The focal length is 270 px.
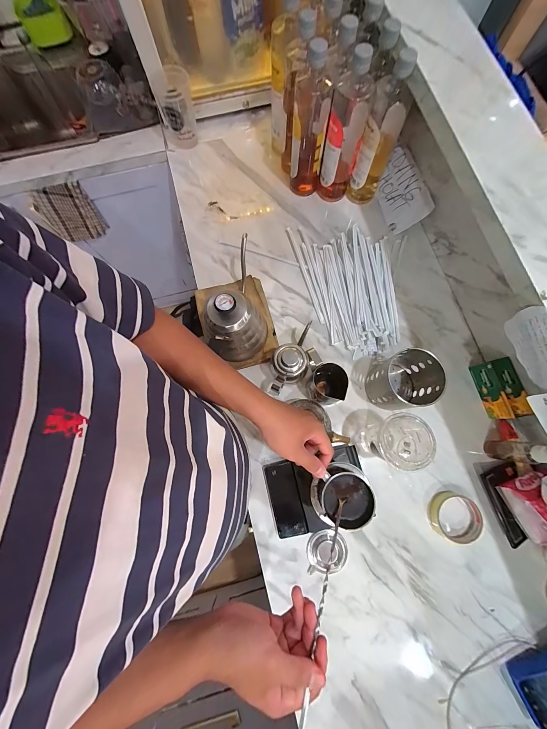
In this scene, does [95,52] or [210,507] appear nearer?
[210,507]

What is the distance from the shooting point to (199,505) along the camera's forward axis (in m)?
0.278

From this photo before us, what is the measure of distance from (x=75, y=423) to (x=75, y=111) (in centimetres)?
122.6

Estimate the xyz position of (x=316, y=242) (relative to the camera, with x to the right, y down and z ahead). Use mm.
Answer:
(103, -293, 658)

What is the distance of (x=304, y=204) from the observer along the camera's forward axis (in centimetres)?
69.1

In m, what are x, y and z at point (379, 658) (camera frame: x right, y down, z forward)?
(0.182, 0.507, 0.472)

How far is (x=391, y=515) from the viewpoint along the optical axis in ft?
1.736

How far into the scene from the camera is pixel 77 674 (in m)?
0.166

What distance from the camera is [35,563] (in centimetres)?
14.9

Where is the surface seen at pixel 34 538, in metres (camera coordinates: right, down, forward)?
(-0.130, 0.095, 0.149)

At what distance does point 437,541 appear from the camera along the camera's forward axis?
517 mm

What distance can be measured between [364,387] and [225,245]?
466mm

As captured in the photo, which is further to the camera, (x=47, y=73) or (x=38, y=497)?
(x=47, y=73)

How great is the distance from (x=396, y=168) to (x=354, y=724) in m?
1.093

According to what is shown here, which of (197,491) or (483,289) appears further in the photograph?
(483,289)

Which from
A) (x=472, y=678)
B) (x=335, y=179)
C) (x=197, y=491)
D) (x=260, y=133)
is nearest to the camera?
(x=197, y=491)

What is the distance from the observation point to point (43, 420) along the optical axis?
0.514 feet

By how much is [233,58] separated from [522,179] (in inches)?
28.58

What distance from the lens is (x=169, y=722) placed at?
0.622 metres

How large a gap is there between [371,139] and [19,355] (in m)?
0.674

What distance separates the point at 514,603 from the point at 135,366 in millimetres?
746

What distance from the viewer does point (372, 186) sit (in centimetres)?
65.3

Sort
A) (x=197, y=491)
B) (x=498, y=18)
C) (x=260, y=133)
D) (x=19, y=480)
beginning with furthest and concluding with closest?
(x=498, y=18) → (x=260, y=133) → (x=197, y=491) → (x=19, y=480)
